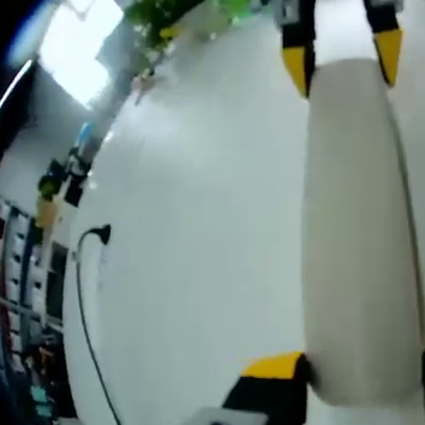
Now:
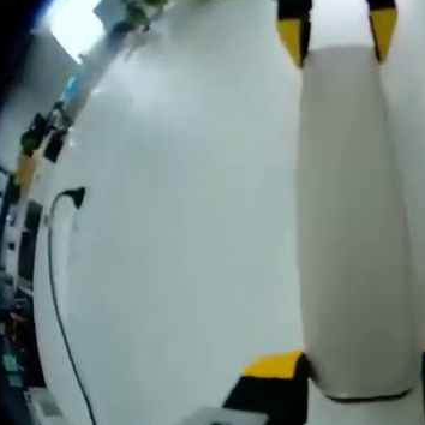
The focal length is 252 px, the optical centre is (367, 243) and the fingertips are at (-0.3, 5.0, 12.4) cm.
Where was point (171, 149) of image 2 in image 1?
[186, 181]
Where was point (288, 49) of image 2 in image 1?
[293, 78]
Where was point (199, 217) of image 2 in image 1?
[216, 241]
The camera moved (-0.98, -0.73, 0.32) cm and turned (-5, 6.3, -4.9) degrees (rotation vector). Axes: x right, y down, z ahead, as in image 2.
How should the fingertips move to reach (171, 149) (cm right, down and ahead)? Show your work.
Same point in image 1: (186, 181)
Lens distortion: too large to triangulate
Depth by eye ≈ 18.3 cm
Right of the camera ≈ -19.9 cm
Down from the camera ≈ -9.6 cm
Offset = (right, down, depth) − fingertips = (-19.9, -9.6, 18.3) − (-0.3, 5.0, 12.4) = (-19.6, -14.6, 5.9) cm
Between the fingers? no
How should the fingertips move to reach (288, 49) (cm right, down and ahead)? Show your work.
Same point in image 1: (293, 78)
Lens distortion: too large to triangulate
Depth by eye ≈ 14.2 cm
Right of the camera ≈ -6.0 cm
Down from the camera ≈ -14.8 cm
Offset = (right, down, depth) − fingertips = (-6.0, -14.8, 14.2) − (-0.3, 5.0, 12.4) = (-5.7, -19.8, 1.8) cm
Between the fingers? no
